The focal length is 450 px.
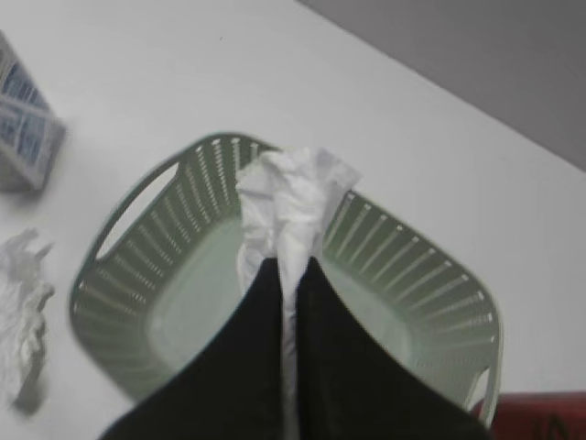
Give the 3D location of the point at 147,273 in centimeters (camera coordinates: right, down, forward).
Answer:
(-9.8, 4.7, 30.2)

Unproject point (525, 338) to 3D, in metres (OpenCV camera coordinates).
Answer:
(0.163, 0.096, 0.321)

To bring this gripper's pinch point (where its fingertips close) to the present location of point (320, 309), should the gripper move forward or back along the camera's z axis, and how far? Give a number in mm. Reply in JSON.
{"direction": "back", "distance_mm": 30}

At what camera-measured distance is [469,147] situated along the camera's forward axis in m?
0.388

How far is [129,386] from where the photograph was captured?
0.778ft

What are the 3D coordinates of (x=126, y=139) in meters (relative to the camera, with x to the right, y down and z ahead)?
(-0.139, -0.053, 0.373)

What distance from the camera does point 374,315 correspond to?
0.324 meters

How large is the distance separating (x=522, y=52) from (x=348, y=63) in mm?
145

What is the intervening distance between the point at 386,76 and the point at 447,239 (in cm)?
16.6

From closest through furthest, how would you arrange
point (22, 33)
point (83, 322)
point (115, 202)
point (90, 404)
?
point (83, 322) < point (90, 404) < point (115, 202) < point (22, 33)

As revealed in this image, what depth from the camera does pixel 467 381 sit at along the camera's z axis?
26.6 centimetres

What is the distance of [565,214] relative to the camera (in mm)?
365

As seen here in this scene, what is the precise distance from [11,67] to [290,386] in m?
0.280

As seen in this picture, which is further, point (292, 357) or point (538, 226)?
point (538, 226)

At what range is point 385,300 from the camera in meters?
0.327

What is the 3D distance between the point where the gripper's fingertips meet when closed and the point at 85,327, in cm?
16.4

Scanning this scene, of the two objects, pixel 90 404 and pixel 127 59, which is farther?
pixel 127 59

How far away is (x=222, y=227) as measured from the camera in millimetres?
344

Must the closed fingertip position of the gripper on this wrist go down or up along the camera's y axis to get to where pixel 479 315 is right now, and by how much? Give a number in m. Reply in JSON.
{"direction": "down", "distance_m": 0.040}

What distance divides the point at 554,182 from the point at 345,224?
199 mm

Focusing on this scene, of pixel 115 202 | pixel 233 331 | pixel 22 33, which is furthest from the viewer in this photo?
pixel 22 33

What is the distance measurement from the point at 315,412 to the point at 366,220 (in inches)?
9.03

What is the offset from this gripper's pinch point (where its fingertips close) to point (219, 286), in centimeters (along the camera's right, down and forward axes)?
(-5.4, 3.5, 20.6)

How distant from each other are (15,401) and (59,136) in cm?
19.9

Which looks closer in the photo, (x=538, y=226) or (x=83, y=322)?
(x=83, y=322)

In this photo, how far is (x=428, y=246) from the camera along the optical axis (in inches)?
10.44

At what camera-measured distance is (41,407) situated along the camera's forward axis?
11.55 inches
